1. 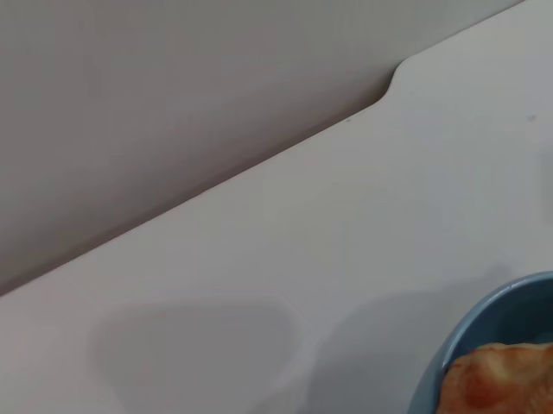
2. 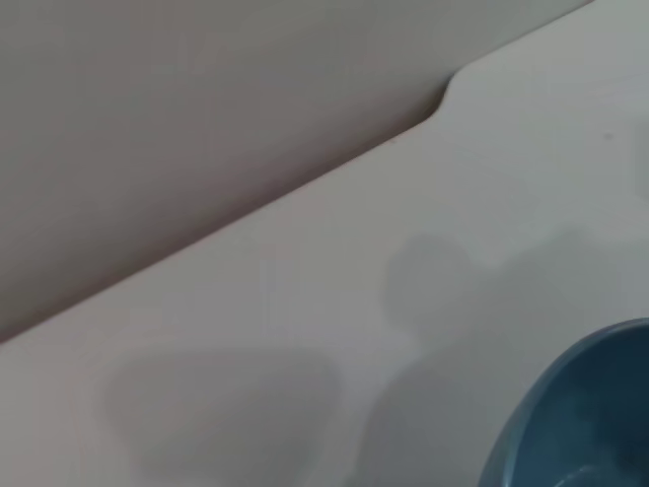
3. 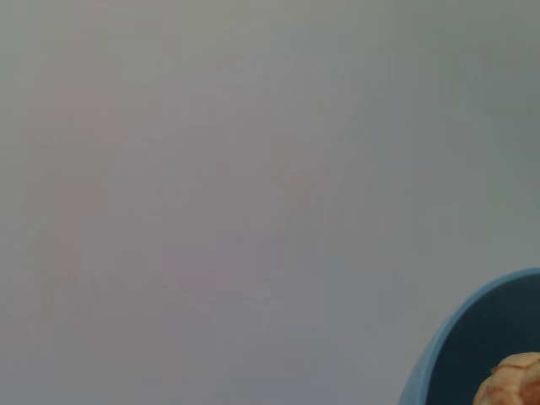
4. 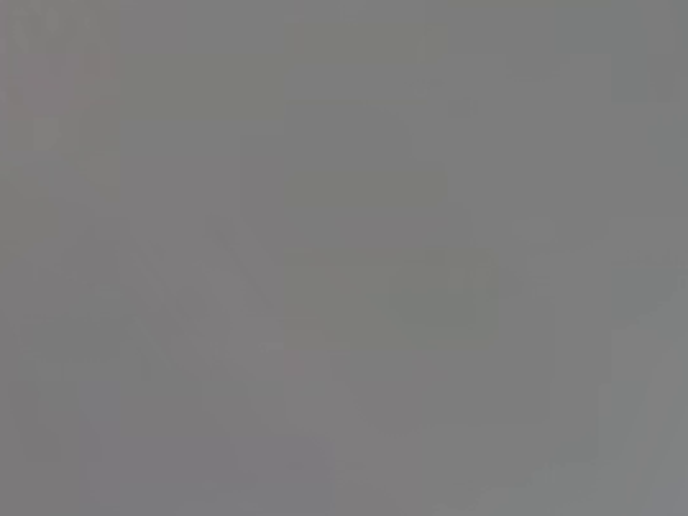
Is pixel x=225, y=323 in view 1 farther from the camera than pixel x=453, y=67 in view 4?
No.

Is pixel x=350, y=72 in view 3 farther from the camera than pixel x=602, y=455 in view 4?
Yes.

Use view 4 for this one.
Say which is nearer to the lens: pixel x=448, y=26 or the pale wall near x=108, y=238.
The pale wall near x=108, y=238.

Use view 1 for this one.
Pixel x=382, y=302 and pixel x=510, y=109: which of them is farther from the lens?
Pixel x=510, y=109.

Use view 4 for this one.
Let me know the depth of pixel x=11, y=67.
~34.9 cm.

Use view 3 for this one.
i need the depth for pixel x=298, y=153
~45.4 cm.

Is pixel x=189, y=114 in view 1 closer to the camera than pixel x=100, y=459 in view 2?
No.

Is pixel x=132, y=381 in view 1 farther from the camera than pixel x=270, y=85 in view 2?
No.

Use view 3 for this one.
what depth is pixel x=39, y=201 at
~32.5 cm.

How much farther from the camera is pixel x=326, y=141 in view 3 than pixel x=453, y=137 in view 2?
8.9 cm.

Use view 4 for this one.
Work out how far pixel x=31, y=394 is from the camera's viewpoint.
~33.2 cm.

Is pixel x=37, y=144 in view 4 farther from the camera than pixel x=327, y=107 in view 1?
No.

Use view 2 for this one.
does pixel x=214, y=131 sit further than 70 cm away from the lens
No.

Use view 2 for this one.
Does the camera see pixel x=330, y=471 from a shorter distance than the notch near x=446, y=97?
Yes.

